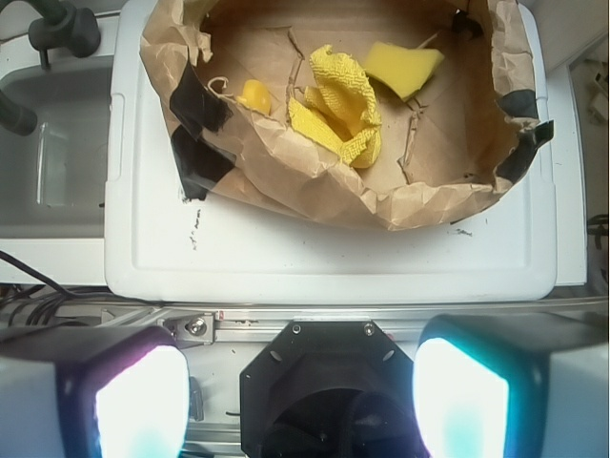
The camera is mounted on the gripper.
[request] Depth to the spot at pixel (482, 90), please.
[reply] 26.1 cm
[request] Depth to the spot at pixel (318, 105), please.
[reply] 25.7 cm
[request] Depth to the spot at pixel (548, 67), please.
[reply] 28.6 cm
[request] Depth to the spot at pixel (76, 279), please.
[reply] 28.8 cm
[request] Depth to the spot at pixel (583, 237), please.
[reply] 28.5 cm
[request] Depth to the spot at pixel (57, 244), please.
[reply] 29.2 cm
